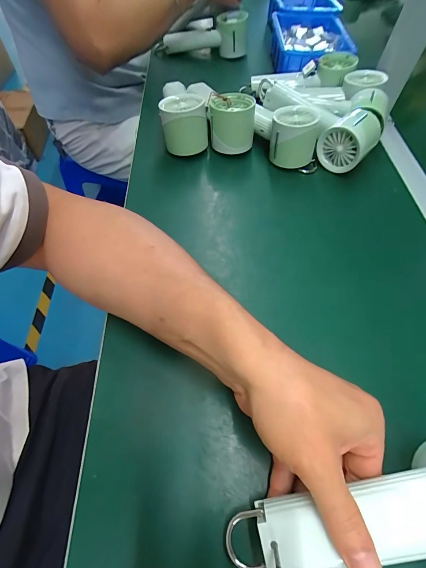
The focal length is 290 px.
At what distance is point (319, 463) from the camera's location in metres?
0.16

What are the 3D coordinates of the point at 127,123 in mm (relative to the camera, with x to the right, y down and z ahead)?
(-210, -395, 702)

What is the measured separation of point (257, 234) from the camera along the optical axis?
1.178 feet

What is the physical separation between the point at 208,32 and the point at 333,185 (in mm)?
456

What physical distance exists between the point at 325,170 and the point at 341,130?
0.198ft

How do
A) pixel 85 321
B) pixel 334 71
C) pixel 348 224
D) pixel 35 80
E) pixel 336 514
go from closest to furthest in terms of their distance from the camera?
1. pixel 336 514
2. pixel 348 224
3. pixel 334 71
4. pixel 35 80
5. pixel 85 321

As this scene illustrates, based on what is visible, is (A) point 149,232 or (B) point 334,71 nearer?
(A) point 149,232

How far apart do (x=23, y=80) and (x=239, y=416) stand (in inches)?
106.81

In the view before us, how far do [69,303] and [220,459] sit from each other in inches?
43.37

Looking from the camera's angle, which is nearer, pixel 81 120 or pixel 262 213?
pixel 262 213

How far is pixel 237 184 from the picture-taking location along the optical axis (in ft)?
1.35

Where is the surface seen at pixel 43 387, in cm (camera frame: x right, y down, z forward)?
(-24.9, 15.2, 42.1)

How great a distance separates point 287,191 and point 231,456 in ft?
1.07

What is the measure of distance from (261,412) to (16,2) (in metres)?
0.79

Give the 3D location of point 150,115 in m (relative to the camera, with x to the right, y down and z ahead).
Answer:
(-0.098, -0.263, 0.446)

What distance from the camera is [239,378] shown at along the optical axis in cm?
19.7

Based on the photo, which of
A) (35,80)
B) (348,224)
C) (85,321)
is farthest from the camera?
(85,321)

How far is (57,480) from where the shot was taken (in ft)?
1.19

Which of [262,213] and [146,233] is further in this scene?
[262,213]

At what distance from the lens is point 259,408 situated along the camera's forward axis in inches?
7.11

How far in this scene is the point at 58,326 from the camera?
3.704ft

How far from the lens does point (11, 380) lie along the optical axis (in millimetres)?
387

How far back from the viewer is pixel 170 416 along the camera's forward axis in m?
0.25
